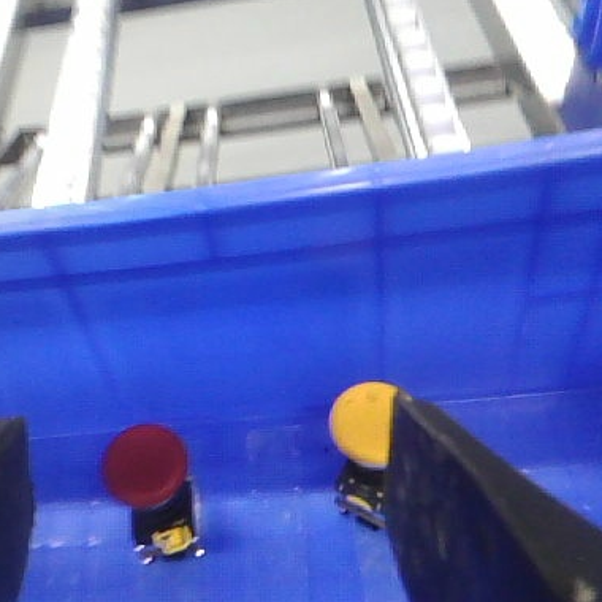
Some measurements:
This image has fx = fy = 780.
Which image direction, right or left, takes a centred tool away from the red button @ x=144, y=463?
right
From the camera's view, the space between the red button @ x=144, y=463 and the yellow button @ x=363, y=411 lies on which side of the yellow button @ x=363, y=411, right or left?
left
